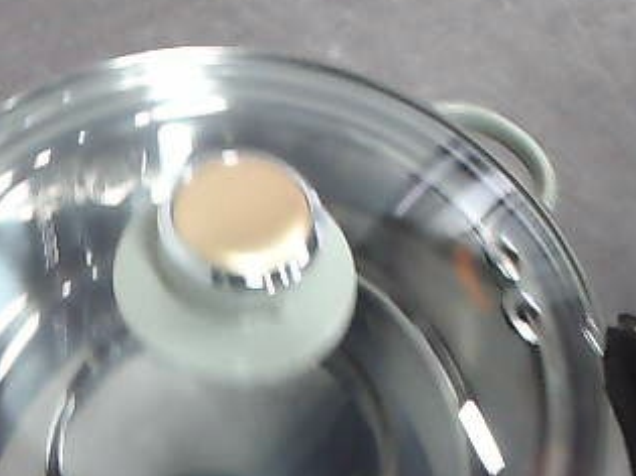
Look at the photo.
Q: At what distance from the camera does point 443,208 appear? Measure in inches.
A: 13.6 in
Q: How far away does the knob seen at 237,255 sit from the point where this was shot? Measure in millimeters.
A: 245 mm
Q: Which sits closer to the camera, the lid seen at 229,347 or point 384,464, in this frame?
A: the lid seen at 229,347
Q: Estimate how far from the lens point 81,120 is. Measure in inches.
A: 13.0 in
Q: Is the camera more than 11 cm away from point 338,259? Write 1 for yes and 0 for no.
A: 1
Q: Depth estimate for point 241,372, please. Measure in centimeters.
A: 25.6 cm
